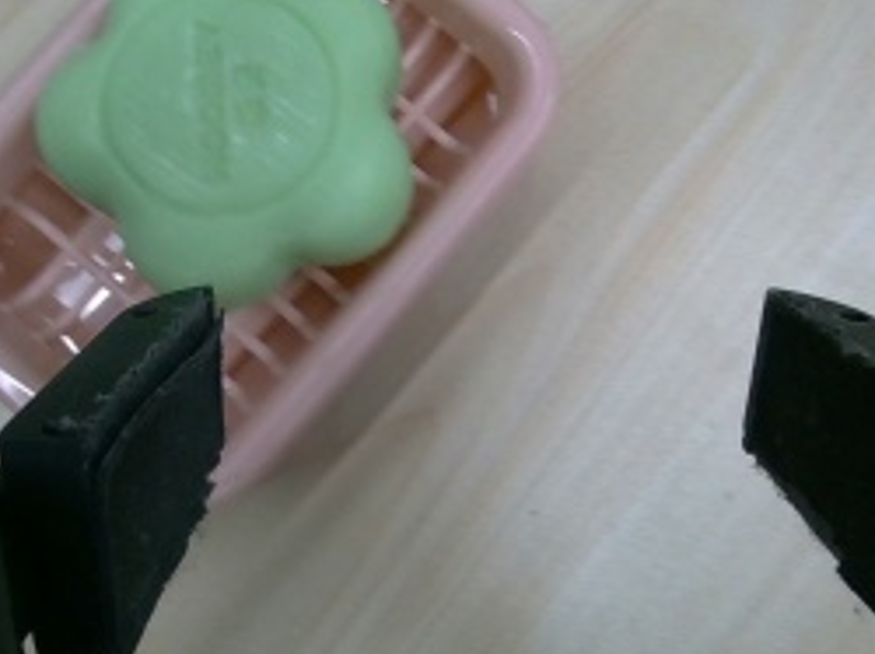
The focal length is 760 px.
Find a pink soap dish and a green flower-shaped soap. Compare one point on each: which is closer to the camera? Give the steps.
Pink soap dish: at (425, 239), depth ≈ 14.3 cm
Green flower-shaped soap: at (225, 113), depth ≈ 12.3 cm
Comparison: 12.3 < 14.3
Closer: green flower-shaped soap
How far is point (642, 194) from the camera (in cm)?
17.9
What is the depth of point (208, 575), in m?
0.168
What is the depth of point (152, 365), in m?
0.077
